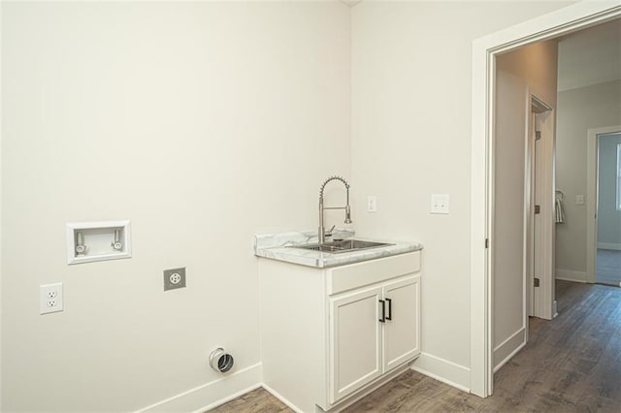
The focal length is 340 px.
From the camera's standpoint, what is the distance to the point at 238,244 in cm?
210

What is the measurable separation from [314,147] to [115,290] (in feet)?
5.03

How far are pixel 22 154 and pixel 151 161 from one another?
51cm

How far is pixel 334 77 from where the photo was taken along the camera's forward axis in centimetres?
263

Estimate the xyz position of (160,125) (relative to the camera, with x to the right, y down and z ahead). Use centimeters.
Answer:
(-79, -42, 180)

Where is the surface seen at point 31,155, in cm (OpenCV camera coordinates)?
(-117, -21, 145)

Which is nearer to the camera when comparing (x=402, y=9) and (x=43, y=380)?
(x=43, y=380)

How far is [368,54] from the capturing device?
8.63 feet

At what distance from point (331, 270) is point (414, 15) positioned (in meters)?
1.84

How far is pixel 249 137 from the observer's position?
2158mm

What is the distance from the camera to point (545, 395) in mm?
2045

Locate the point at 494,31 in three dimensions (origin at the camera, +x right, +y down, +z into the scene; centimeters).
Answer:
(106, -101, 198)

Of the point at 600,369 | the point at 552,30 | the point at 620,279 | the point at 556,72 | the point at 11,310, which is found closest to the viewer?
the point at 11,310

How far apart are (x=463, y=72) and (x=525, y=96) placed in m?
0.94

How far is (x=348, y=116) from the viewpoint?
2744mm

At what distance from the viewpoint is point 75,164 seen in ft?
5.09

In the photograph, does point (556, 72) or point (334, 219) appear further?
point (556, 72)

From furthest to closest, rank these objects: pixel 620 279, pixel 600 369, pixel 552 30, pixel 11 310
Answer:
pixel 620 279
pixel 600 369
pixel 552 30
pixel 11 310

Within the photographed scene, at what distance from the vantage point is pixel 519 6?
1863 mm

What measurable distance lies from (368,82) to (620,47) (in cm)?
313

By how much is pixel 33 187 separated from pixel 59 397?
0.93 m

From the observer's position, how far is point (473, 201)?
2061 millimetres

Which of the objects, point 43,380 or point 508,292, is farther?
point 508,292
